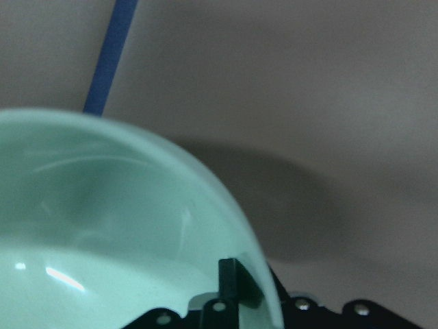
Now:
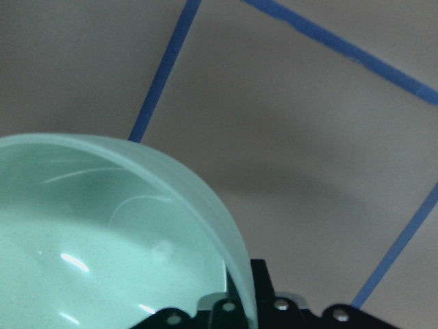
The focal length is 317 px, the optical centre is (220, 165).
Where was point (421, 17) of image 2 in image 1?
out of view
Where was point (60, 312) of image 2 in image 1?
out of view
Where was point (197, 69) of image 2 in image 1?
out of view
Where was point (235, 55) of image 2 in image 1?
out of view
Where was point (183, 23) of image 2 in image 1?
out of view
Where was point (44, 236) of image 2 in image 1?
out of view
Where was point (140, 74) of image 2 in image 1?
out of view
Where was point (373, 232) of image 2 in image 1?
out of view
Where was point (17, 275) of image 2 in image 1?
out of view
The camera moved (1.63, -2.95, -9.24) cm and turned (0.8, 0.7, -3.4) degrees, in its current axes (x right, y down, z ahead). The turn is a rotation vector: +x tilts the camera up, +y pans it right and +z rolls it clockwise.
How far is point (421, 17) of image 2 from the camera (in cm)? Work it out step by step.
Match in image 1: out of view, so can't triangulate
Depth ≈ 22.1 cm
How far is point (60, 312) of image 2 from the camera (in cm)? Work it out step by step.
Match in image 1: out of view, so can't triangulate
Depth ≈ 18.7 cm
